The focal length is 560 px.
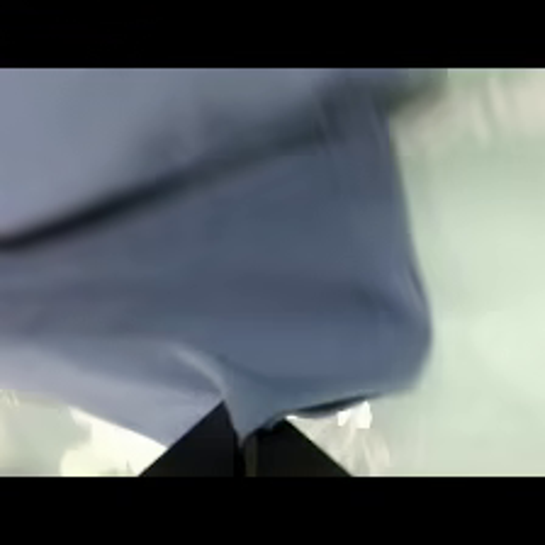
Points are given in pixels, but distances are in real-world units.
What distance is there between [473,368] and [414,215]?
0.062 metres

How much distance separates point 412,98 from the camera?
0.580 ft

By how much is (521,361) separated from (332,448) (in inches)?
4.16

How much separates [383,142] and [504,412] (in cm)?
10.9

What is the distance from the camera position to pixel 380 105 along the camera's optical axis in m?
0.184

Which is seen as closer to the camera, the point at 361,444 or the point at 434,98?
the point at 434,98

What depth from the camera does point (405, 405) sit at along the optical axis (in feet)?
0.768

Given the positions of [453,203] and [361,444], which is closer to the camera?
[453,203]

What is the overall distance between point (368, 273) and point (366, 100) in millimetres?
65

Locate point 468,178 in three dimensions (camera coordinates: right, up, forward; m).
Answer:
(0.074, 0.039, 0.178)

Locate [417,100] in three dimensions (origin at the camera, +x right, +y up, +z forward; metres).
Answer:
(0.057, 0.064, 0.176)

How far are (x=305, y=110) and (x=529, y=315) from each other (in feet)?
0.339

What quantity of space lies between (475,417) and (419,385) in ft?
0.076

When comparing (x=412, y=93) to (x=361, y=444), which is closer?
(x=412, y=93)

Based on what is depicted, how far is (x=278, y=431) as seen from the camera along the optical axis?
160 millimetres

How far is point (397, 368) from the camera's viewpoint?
228mm

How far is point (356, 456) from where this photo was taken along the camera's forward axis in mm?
263

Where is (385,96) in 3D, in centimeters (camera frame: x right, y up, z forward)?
(4.8, 6.7, 18.1)

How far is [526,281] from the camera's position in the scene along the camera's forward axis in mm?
180

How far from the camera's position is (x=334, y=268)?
0.225 m

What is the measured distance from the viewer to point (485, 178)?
17.4 centimetres
